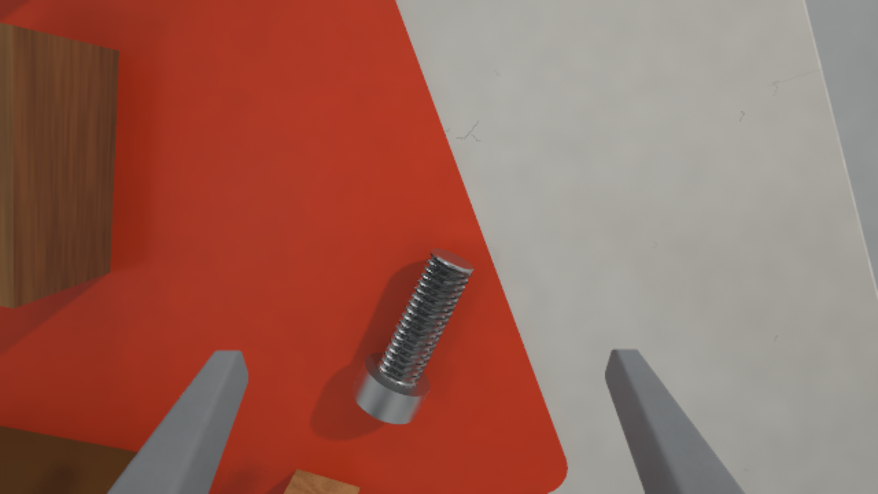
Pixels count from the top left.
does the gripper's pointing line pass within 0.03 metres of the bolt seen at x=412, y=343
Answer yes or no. No.
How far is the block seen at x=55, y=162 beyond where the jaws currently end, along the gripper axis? The block seen at x=55, y=162 is 10.8 centimetres ahead.
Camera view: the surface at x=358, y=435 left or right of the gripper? Left, I think.
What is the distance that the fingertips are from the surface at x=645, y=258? Close to 14.9 centimetres.
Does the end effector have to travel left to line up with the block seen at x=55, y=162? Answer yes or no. Yes.
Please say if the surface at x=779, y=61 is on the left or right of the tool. Right, no doubt.
